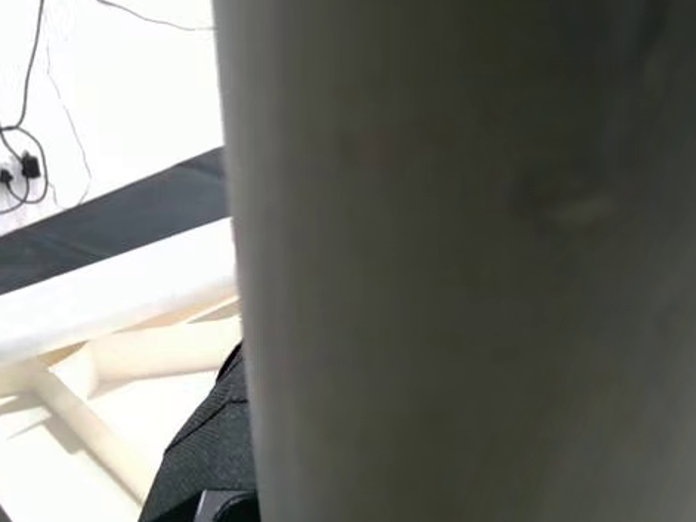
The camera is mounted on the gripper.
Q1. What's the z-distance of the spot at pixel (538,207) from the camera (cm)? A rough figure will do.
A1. 5

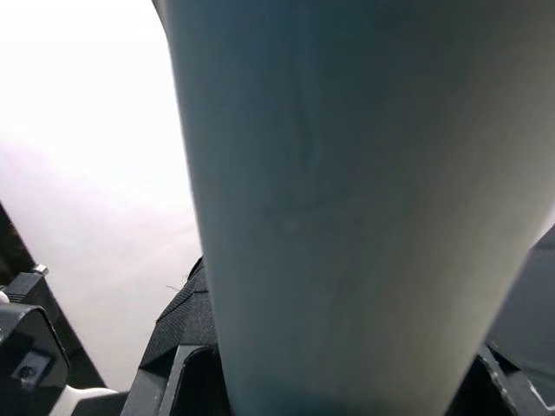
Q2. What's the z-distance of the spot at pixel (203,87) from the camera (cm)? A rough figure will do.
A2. 6

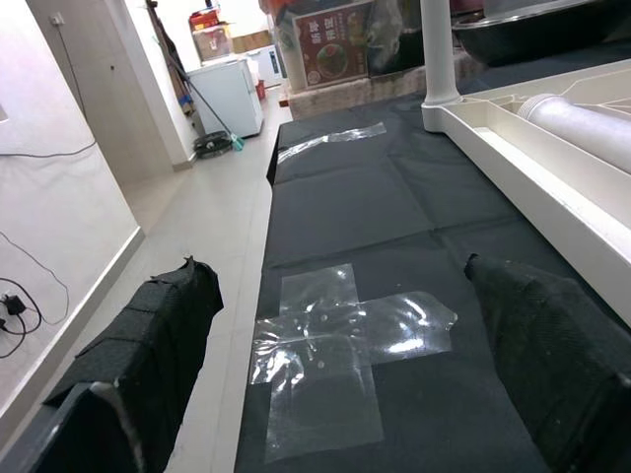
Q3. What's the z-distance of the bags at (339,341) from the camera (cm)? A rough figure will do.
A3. 24

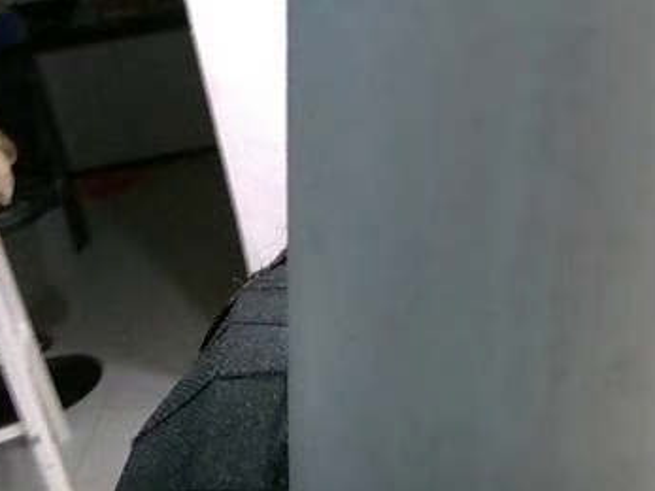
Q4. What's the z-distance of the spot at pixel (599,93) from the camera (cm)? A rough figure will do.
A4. 5

